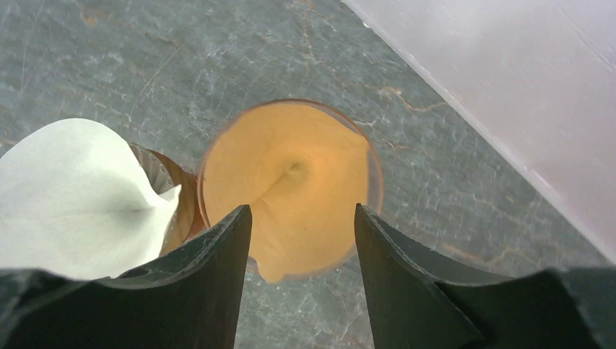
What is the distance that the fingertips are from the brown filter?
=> 2.7 inches
